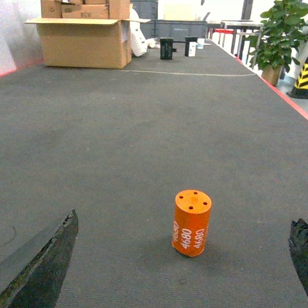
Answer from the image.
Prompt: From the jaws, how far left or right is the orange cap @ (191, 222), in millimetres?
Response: right: 37 millimetres

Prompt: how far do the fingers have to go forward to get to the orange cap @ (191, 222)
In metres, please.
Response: ~0.152 metres

